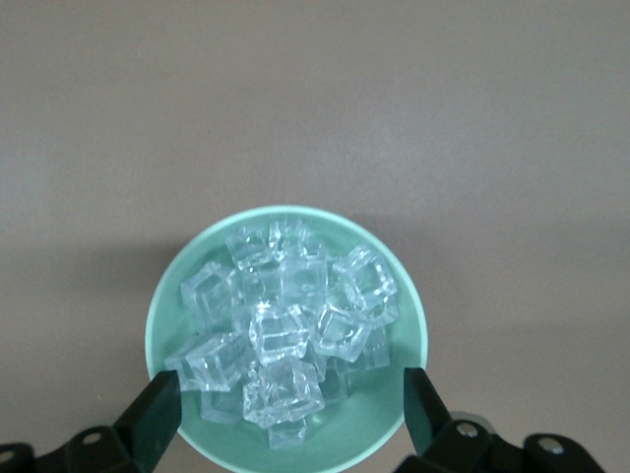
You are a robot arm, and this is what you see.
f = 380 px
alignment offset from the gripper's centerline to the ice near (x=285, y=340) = 0.2 inches left and 0.2 inches up.
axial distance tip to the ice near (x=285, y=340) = 1.2 inches.
